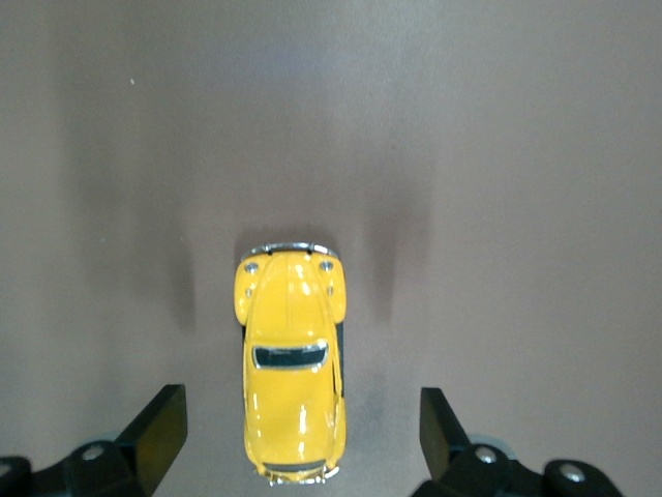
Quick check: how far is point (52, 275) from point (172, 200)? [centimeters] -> Around 6.4 cm, point to point.
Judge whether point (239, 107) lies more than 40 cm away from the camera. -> nope
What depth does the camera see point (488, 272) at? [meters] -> It's 0.192 m away.
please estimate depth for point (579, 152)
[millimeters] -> Maybe 186 mm.
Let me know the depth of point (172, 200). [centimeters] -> It's about 17.6 cm away.
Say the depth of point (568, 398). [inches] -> Point (568, 398) sits about 8.1 in away.
